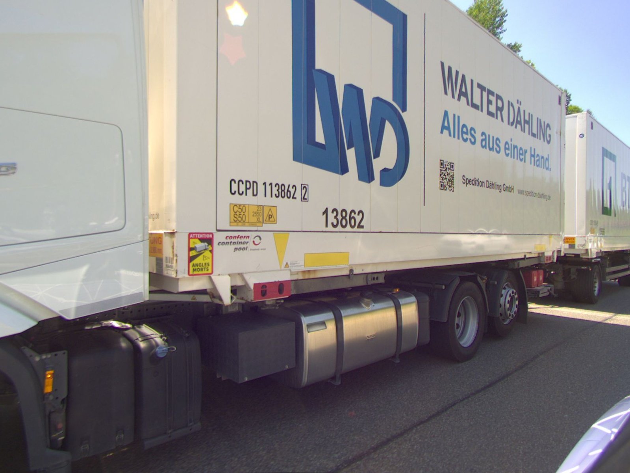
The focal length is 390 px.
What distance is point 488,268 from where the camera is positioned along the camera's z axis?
5.91 metres

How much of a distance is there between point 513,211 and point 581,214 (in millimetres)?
4104

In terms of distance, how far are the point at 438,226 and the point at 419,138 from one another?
3.04 feet

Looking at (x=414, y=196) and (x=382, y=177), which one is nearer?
(x=382, y=177)

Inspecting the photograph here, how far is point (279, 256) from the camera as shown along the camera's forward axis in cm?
278

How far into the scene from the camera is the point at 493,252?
525 centimetres

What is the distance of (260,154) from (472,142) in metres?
3.10

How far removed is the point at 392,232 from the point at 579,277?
7711 mm

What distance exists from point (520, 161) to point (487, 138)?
3.78 ft

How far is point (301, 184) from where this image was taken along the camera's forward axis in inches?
111

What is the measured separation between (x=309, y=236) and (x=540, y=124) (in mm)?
5380

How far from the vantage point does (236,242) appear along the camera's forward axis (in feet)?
8.26

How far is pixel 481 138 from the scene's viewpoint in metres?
4.93

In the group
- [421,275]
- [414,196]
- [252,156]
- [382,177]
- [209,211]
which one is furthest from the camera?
[421,275]

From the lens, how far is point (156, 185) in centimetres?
216

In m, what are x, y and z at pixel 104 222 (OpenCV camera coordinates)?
(-1.10, -0.07, 1.99)

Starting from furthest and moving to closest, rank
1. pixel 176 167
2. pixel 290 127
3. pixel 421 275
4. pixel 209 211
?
pixel 421 275, pixel 290 127, pixel 209 211, pixel 176 167

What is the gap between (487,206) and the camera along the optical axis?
5.01m

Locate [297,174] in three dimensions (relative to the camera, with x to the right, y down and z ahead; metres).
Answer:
(-0.13, -0.44, 2.90)

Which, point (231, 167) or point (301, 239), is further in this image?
point (301, 239)

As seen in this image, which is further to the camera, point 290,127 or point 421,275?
point 421,275

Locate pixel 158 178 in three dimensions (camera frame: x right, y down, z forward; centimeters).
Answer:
(-90, -32, 217)

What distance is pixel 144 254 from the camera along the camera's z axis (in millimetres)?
2159
